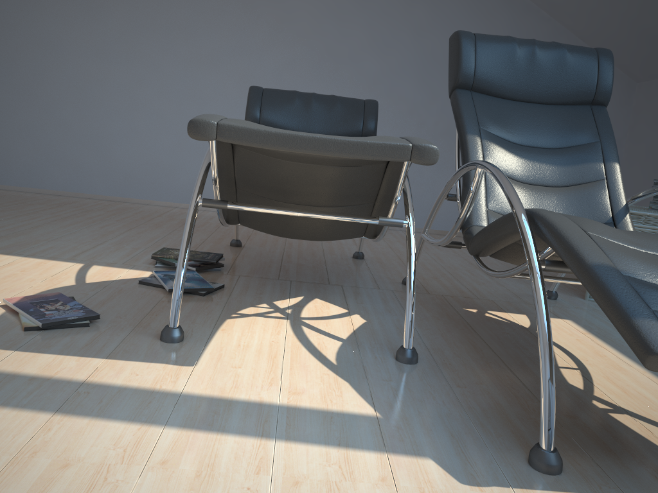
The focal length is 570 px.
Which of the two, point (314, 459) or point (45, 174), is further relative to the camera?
point (45, 174)

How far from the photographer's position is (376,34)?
4.81 m

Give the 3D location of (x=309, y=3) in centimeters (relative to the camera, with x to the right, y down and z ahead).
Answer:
(-16, -202, 474)

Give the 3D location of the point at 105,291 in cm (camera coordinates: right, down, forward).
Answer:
(-89, 18, 227)

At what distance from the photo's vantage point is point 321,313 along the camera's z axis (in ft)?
7.50

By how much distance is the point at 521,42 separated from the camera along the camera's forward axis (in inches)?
102

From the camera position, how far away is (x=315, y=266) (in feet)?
10.5

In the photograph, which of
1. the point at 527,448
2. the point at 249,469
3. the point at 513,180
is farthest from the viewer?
the point at 513,180

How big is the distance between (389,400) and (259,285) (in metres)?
1.21

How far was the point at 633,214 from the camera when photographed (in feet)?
9.66

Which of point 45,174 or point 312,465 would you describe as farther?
point 45,174

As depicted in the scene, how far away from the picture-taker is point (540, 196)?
2336mm

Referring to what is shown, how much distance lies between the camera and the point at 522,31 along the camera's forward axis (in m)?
4.85

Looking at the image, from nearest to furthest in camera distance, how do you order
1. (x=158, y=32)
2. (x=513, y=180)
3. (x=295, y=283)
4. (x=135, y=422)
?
(x=135, y=422) → (x=513, y=180) → (x=295, y=283) → (x=158, y=32)

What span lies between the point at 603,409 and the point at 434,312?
93 centimetres

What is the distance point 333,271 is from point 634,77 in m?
3.54

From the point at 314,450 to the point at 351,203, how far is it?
1.17 metres

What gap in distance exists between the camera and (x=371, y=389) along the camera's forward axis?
1607mm

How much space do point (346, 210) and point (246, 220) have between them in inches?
17.1

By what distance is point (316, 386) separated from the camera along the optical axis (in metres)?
1.59

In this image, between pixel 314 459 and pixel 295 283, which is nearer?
pixel 314 459

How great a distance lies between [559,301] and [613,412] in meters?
1.41

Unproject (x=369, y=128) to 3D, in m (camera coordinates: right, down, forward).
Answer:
(0.22, -0.64, 3.10)
